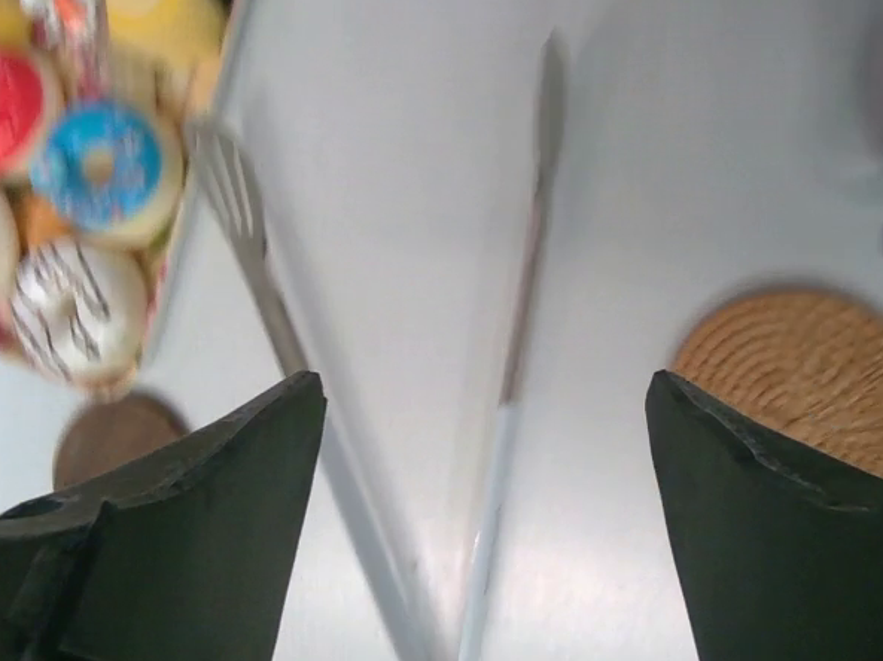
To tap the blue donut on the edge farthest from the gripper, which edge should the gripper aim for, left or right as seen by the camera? Left
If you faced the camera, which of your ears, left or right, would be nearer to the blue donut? Right
